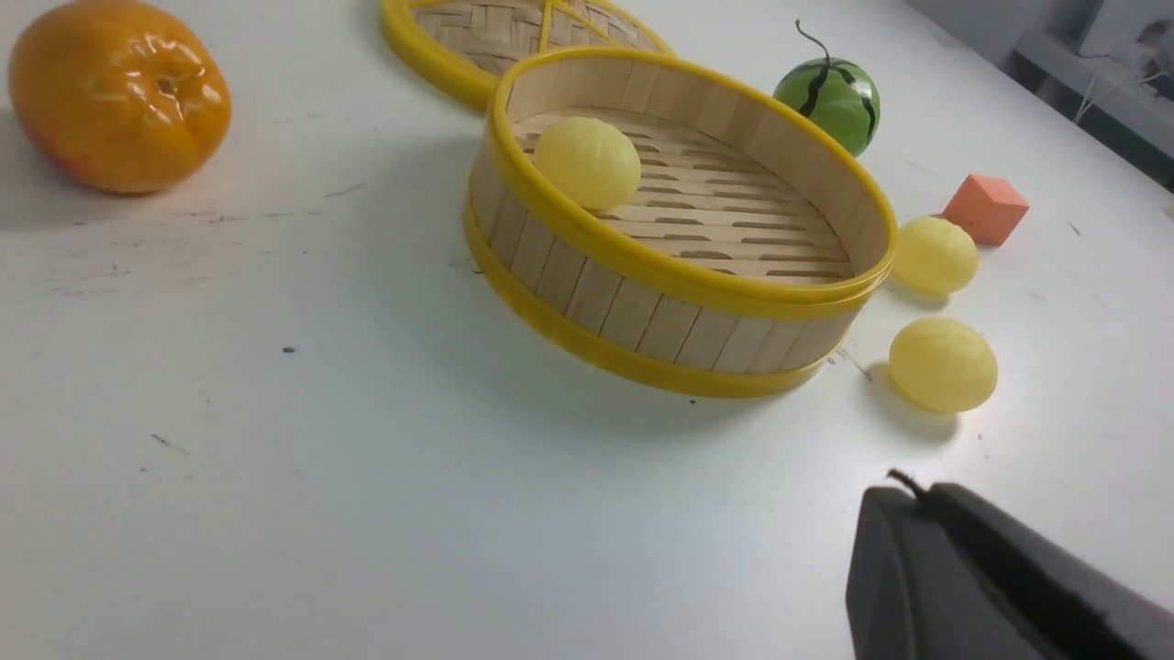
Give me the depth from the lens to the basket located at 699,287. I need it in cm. Approx. 34.6 cm
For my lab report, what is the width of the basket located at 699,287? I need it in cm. Approx. 19.3 cm
